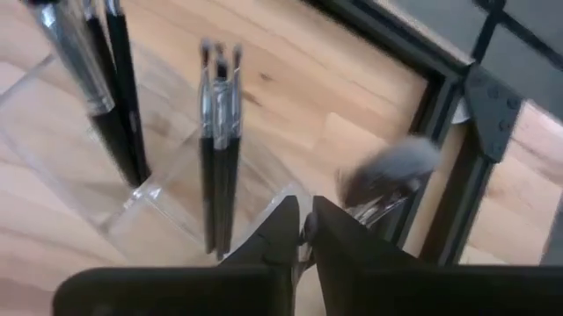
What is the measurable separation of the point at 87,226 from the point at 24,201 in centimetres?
3.8

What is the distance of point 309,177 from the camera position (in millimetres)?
217

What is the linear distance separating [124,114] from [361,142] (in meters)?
0.170

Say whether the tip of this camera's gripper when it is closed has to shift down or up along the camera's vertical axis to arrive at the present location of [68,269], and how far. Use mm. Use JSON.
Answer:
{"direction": "down", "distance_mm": 50}

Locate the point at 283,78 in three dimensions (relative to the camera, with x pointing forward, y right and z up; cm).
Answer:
(21.1, 0.4, 5.9)

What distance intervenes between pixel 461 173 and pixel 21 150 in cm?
31.7

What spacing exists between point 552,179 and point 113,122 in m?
0.379

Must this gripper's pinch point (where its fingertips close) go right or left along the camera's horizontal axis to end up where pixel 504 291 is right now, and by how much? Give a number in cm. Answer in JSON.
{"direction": "right", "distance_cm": 1.8}

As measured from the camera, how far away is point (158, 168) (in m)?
0.189

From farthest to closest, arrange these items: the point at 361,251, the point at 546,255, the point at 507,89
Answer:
the point at 546,255 > the point at 507,89 > the point at 361,251

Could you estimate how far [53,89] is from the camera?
0.568 ft

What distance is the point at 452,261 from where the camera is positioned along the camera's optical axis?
9.01 inches

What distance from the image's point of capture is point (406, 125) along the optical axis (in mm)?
239

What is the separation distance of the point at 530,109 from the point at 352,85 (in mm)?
189

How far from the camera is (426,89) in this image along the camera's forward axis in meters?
0.242

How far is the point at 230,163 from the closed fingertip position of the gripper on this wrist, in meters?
0.044

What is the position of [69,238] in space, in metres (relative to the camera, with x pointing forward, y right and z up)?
(0.176, -0.130, -0.049)

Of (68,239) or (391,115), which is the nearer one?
(68,239)

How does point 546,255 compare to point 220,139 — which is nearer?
point 220,139

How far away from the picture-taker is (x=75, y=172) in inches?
6.95

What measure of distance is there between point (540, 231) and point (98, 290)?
372 mm

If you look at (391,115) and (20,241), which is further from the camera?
(391,115)

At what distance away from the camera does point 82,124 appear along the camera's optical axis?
0.581 feet

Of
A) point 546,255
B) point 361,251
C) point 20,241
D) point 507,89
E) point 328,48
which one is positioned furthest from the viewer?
point 546,255

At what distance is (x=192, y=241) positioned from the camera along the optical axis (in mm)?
195

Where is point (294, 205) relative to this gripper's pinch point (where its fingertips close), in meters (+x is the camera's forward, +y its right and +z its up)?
(-0.016, -0.006, 0.003)

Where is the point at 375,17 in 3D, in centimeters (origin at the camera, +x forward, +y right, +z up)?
(21.3, 7.2, 10.6)
